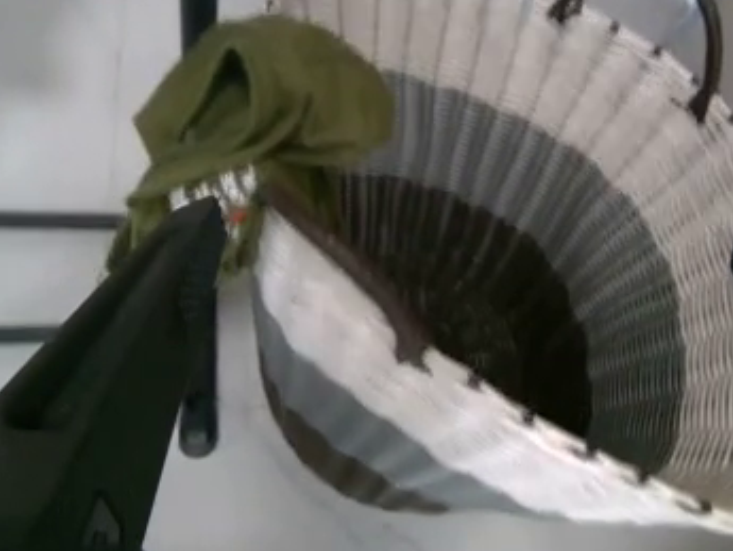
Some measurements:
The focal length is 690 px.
[request] Report the depth value at the point at <719, 209>. Report lengths in mm.
[reply] 511 mm
[request] Need the closer of the point at <462, 311> and the point at <449, 39> to the camera.
[reply] The point at <449, 39>
[request] Estimate the camera's range to the point at <26, 224>. Report lengths in mm.
[reply] 837 mm
[request] Compute the depth of the point at <598, 141> in camera coordinates. Report lengths in mm.
[reply] 594 mm
[request] How far off is the point at <417, 373> from whoever took this picture? Report lengths in mm.
[reply] 398 mm
